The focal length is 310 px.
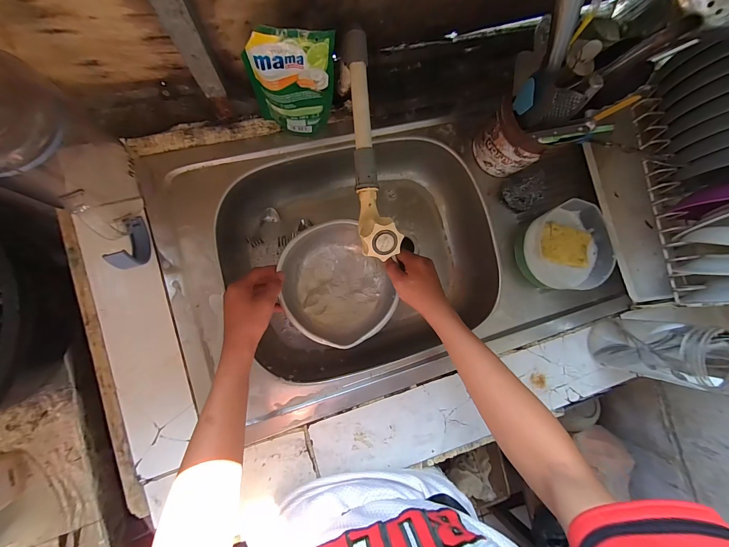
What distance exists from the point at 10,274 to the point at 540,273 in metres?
0.782

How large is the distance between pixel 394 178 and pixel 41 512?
35.76 inches

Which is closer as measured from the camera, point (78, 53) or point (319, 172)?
point (78, 53)

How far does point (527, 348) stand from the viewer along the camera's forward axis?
0.539 m

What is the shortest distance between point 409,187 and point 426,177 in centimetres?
4.1

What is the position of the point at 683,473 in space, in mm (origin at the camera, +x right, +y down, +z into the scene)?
(858, 537, 825)

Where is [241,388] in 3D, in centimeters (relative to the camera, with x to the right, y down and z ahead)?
(-14.9, 13.9, 37.1)

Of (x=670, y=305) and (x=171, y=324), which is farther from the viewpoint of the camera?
(x=670, y=305)

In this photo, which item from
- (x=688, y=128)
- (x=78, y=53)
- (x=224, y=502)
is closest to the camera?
(x=224, y=502)

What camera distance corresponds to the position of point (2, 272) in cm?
41.6

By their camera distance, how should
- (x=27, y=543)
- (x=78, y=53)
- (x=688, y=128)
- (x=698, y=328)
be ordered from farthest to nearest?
(x=27, y=543)
(x=688, y=128)
(x=698, y=328)
(x=78, y=53)

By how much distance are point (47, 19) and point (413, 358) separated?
0.610 metres

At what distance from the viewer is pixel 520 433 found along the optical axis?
0.348 meters

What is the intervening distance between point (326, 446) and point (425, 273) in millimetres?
310

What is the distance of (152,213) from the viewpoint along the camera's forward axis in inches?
18.32

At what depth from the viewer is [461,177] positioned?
1.932ft

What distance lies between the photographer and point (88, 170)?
457 mm

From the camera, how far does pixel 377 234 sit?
348 mm

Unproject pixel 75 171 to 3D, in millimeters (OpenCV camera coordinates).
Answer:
(-421, -148, 448)

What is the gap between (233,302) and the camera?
40.6 centimetres

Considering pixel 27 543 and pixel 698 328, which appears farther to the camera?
pixel 27 543

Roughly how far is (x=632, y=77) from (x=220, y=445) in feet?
2.243

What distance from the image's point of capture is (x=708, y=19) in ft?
1.037
